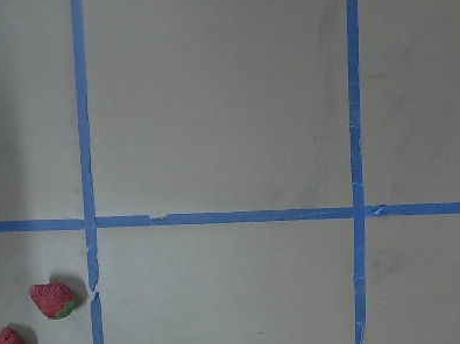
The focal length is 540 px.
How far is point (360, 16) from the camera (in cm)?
46.8
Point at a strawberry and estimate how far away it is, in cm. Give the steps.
Location: (52, 298)
Edges: (50, 284), (55, 318)
Apparent span = √((55 - 50)² + (318 - 284)²) = 34 px
Real span ≈ 3.1 cm
Distance from the camera = focal length · real span / apparent span = 540 · 3.1 / 34 = 49.2 cm
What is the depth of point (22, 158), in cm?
48.6
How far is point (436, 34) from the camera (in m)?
0.468
